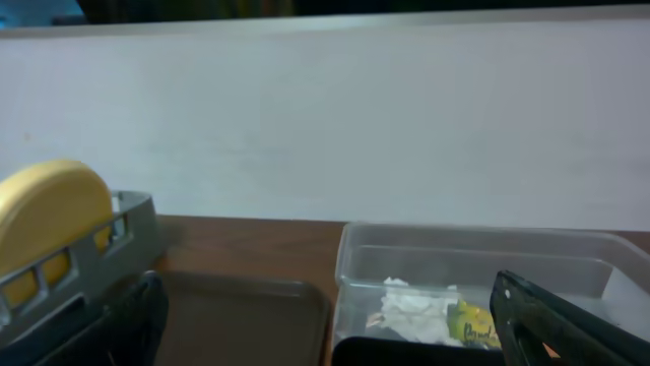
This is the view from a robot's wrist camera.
Query: Lining up with the tissue located at <415, 306> — what's the left/right and up/down move for the gripper?
Result: It needs 105 mm right and 212 mm down.
Query: how far forward along the gripper's axis is the tissue located at <415, 306> relative to the finger tips
Result: Roughly 209 mm ahead of the tips.
